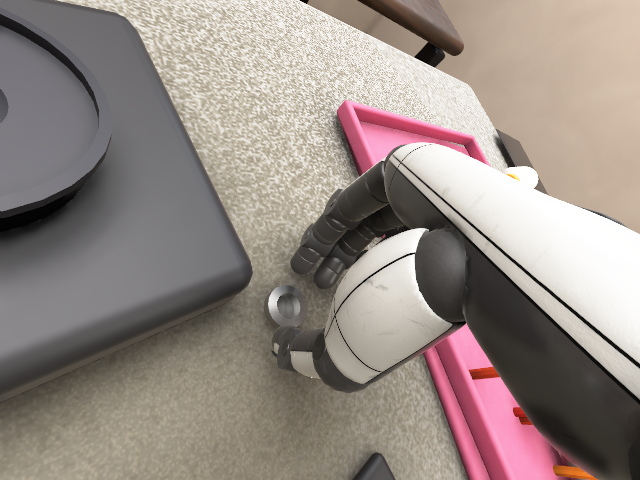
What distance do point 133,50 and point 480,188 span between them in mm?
235

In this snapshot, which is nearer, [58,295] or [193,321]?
[58,295]

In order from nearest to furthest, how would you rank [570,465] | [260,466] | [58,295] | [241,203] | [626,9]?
[58,295], [260,466], [241,203], [570,465], [626,9]

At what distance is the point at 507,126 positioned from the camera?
176.3cm

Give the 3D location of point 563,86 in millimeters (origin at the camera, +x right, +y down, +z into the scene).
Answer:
(1206, -760, 1560)

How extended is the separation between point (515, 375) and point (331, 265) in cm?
18.1

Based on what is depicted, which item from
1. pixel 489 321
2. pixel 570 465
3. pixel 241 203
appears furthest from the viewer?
pixel 570 465

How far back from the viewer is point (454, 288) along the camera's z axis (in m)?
0.095

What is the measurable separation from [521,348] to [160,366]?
0.189 m

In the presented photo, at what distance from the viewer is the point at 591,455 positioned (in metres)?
0.067

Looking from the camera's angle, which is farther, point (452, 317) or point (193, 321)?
point (193, 321)

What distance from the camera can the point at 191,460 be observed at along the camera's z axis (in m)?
0.178

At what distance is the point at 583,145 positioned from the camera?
151.9 centimetres

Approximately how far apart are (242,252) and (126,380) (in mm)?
95

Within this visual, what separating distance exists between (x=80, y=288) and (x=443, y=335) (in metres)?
0.153

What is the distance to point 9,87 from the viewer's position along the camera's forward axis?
0.443 feet

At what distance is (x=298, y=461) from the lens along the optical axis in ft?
0.687

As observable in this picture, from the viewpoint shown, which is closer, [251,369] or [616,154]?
[251,369]

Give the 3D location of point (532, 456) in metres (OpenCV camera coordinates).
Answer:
(0.223, 0.227, 0.330)

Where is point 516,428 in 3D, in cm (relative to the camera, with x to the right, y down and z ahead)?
(20.9, 20.0, 33.4)

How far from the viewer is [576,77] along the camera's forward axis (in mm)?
1519

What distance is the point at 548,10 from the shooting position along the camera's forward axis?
5.186 feet

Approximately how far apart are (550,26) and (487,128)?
53.02 inches
